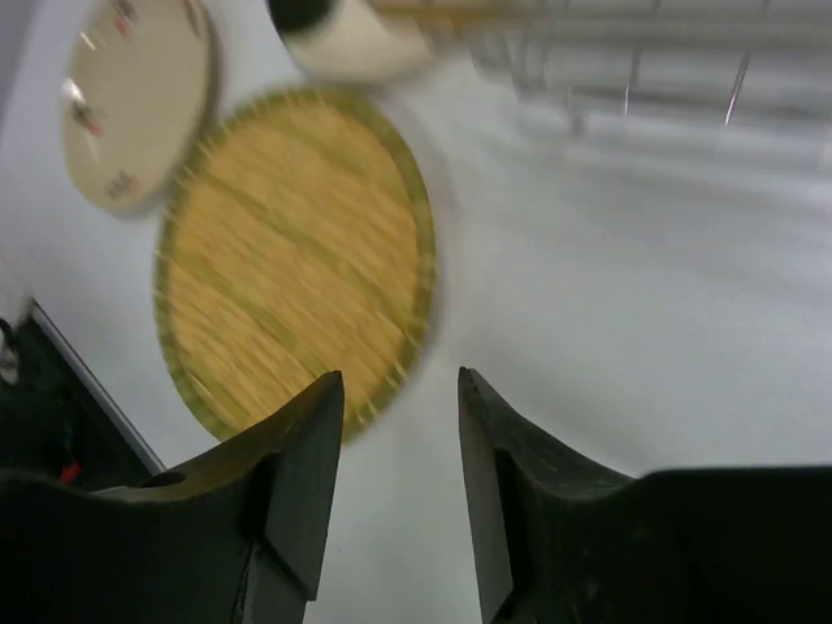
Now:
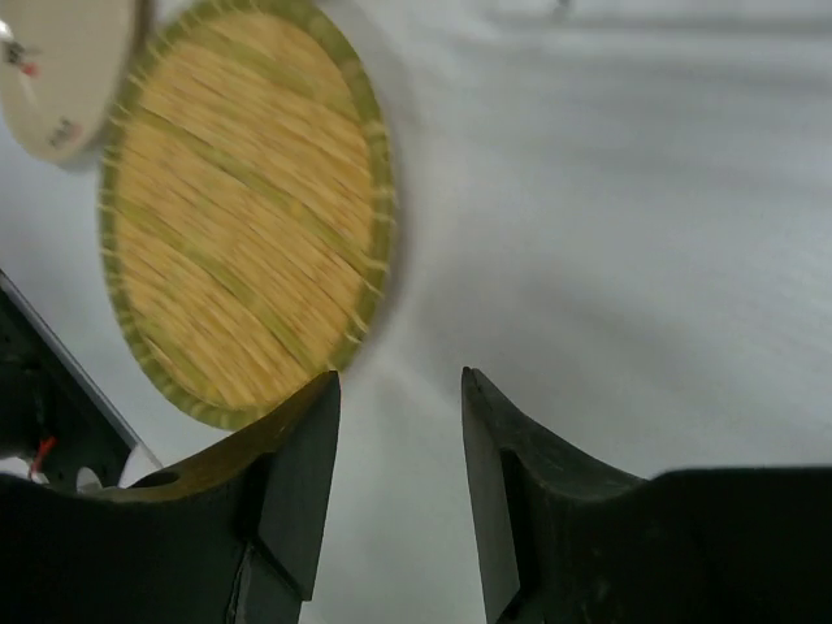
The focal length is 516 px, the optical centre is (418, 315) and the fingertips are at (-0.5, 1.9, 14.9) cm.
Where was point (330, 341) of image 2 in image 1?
[370, 384]
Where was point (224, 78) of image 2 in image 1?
[285, 156]
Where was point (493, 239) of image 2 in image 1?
[518, 308]
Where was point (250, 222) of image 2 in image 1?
[298, 277]
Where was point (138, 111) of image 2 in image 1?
[203, 175]
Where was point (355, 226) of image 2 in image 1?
[398, 288]
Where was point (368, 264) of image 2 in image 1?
[409, 320]
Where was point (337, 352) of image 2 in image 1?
[376, 395]
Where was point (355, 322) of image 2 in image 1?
[396, 369]
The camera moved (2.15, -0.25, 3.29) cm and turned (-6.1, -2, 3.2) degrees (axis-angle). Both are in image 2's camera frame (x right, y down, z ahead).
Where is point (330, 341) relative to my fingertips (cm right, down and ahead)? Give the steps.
In image 1: (370, 384)
Lens distortion: small
With the camera's turn undone = (370, 384) rotated by (6.1, 2, -3.2) degrees = (391, 331)
Parallax in x = 391 − 330 = 61 px
Pixels from centre = 391 − 418 = -27 px
Depth = (focal length × move right − pixels from centre × move ahead) / parallax = (516 × 2.15 − (-27) × 3.29) / 61 = (1109.4 − (-88.83)) / 61 = 1198.23 / 61 = 19.6 cm
Right of the camera = (x − centre x) × depth / focal length = (330 − 418) × 19.6 / 516 = -3.3 cm
Down from the camera = (y − centre y) × depth / focal length = (341 − 315) × 19.6 / 516 = 1.0 cm
Offset = (right, down, depth) − fingertips = (-3.3, 1.0, 19.6) − (-0.5, 1.9, 14.9) = (-2.8, -0.9, 4.7) cm
If I closed now, would that point be between the fingertips? no
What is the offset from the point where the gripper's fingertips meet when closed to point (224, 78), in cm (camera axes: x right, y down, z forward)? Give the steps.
In image 1: (285, 156)
Lens distortion: small
With the camera's turn undone = (285, 156) rotated by (6.1, 2, -3.2) degrees = (289, 103)
Parallax in x = 289 − 224 = 65 px
Pixels from centre = 289 − 418 = -129 px
Depth = (focal length × move right − pixels from centre × move ahead) / parallax = (516 × 2.15 − (-129) × 3.29) / 65 = (1109.4 − (-424.41)) / 65 = 1533.81 / 65 = 23.6 cm
Right of the camera ≈ -9.0 cm
Down from the camera ≈ -10.9 cm
Offset = (right, down, depth) − fingertips = (-9.0, -10.9, 23.6) − (-0.5, 1.9, 14.9) = (-8.5, -12.8, 8.7) cm
If I closed now, would that point be between the fingertips? no
